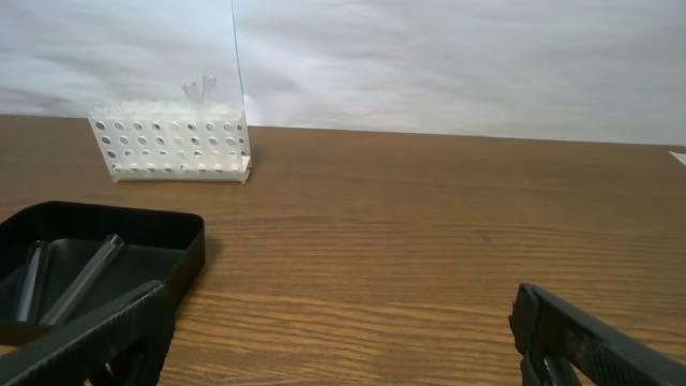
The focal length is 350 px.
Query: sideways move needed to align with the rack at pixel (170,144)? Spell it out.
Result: Left: two hundred twenty-eight millimetres
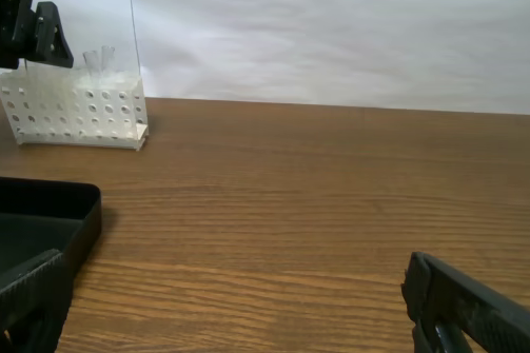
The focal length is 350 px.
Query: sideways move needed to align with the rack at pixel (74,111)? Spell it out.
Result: Left: two hundred nineteen millimetres
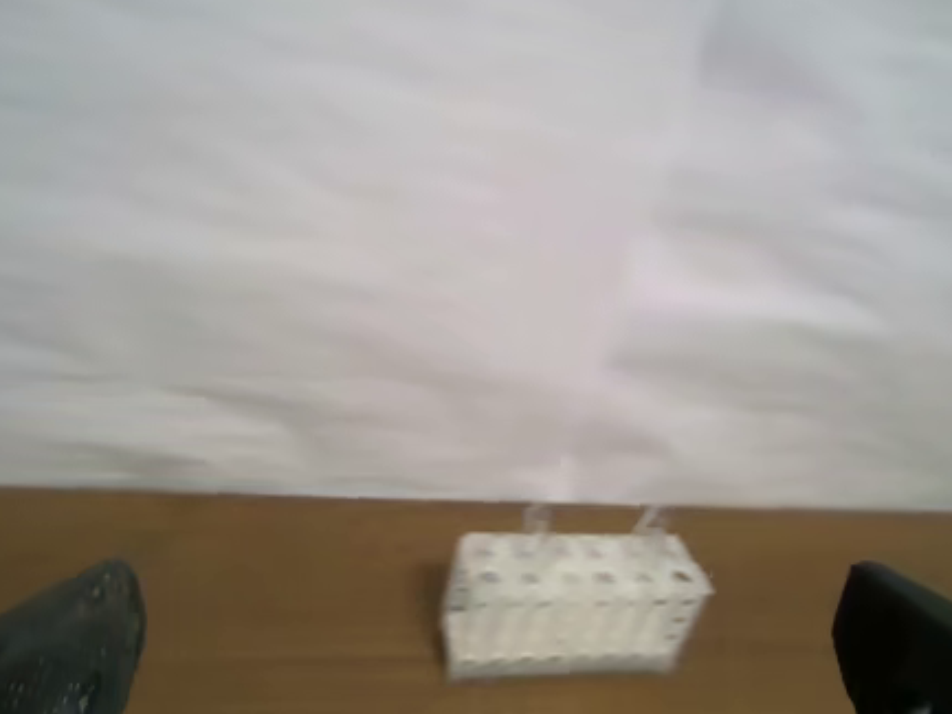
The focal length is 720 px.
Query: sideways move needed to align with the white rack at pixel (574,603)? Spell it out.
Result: Right: forty-four millimetres
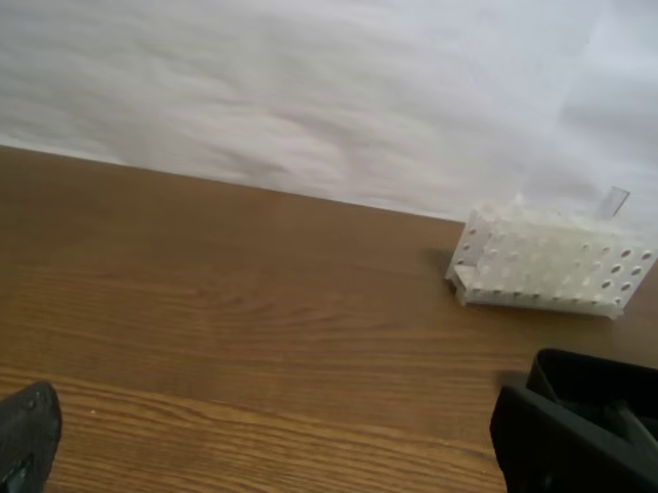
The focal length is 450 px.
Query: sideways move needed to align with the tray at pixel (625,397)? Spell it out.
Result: Right: two hundred sixty millimetres
